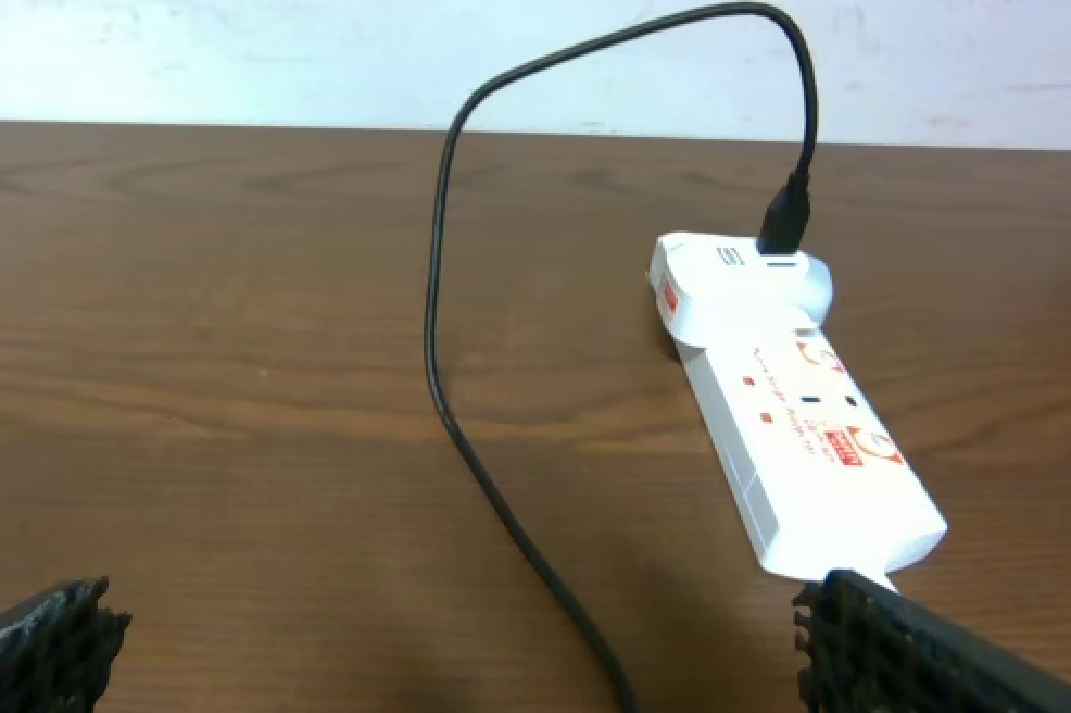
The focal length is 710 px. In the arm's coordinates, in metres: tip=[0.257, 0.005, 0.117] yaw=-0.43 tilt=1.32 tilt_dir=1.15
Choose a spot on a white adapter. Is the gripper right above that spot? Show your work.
White adapter: at (837, 511)
Spot straight below the gripper: below the picture
Gap right in the picture ≈ 0.130 m
Gap up in the picture ≈ 0.107 m
Picture right, in the arm's axes = (cos(yaw), sin(yaw)) = (cos(-0.43), sin(-0.43)) = (0.909, -0.417)
Picture up, in the arm's axes = (-sin(yaw), cos(yaw)) = (0.417, 0.909)
Move = gap right × picture right + gap up × picture up = 0.130 × (0.909, -0.417) + 0.107 × (0.417, 0.909) = (0.163, 0.043) m
Target = tip + move = (0.257, 0.005) + (0.163, 0.043) = (0.420, 0.048) m
Distance to move = √(0.163² + 0.043²) = 0.169 m
Lined up (within 0.02 m)? 0.169 ≥ 0.02, so no
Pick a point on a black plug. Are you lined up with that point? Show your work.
Black plug: at (789, 209)
Spot straight below the gripper: below the picture
Gap right in the picture ≈ 0.144 m
Gap up in the picture ≈ 0.228 m
Picture right, in the arm's axes = (cos(yaw), sin(yaw)) = (cos(-0.43), sin(-0.43)) = (0.909, -0.417)
Picture up, in the arm's axes = (-sin(yaw), cos(yaw)) = (0.417, 0.909)
Move = gap right × picture right + gap up × picture up = 0.144 × (0.909, -0.417) + 0.228 × (0.417, 0.909) = (0.226, 0.147) m
Target = tip + move = (0.257, 0.005) + (0.226, 0.147) = (0.483, 0.152) m
Distance to move = √(0.226² + 0.147²) = 0.270 m
Lined up (within 0.02 m)? 0.270 ≥ 0.02, so no
